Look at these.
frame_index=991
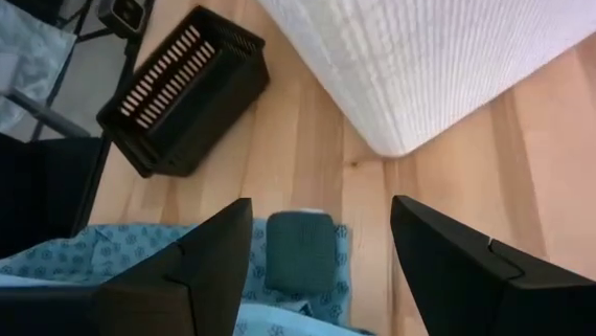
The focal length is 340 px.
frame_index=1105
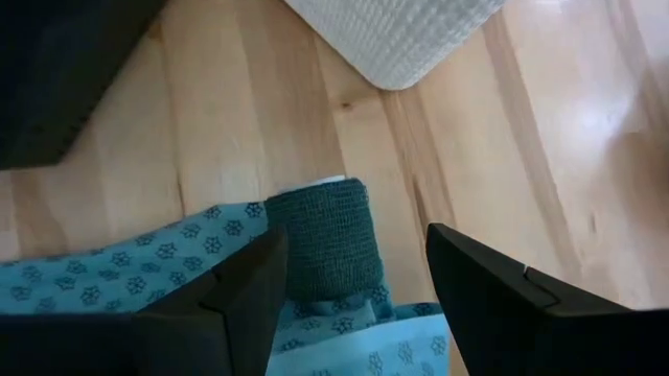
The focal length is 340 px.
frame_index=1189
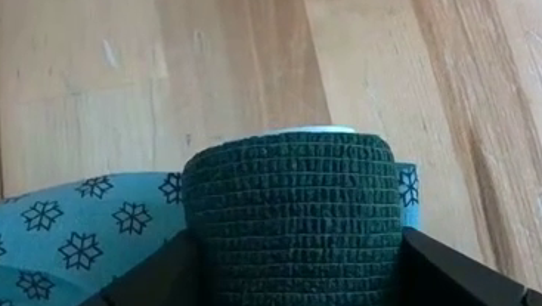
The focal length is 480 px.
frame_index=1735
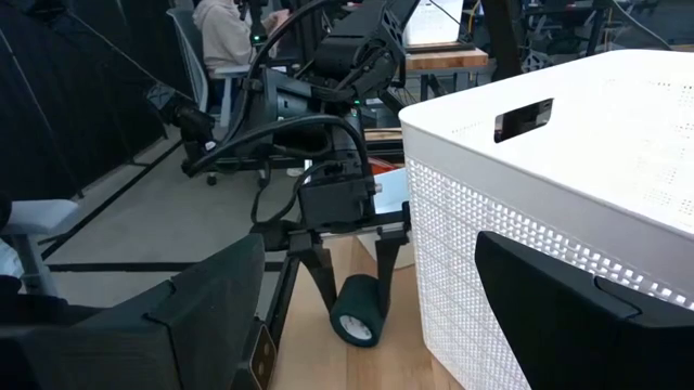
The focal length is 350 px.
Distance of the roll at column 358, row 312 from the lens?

12.4 in

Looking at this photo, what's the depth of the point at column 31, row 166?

81.1 in

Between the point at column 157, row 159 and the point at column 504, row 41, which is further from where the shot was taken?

The point at column 157, row 159

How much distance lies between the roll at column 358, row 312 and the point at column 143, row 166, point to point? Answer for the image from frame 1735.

118.0 in

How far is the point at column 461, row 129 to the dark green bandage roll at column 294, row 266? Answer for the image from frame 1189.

3.0 in

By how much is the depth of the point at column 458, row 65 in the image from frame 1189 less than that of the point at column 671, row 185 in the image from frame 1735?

7.5 in

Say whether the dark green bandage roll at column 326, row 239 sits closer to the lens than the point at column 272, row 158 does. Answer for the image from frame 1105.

Yes

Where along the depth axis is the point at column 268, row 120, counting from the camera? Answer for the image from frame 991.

12.7 in

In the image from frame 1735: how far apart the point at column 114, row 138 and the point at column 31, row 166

26.9 in

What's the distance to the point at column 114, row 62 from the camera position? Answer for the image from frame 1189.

5.4 in

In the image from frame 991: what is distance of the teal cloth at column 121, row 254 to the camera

12.2 in

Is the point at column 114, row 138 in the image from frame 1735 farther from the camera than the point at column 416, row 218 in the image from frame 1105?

Yes

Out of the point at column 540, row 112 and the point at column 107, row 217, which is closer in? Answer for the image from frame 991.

The point at column 540, row 112

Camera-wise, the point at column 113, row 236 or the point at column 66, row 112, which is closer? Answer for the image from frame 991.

The point at column 113, row 236

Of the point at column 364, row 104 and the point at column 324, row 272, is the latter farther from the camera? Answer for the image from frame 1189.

No

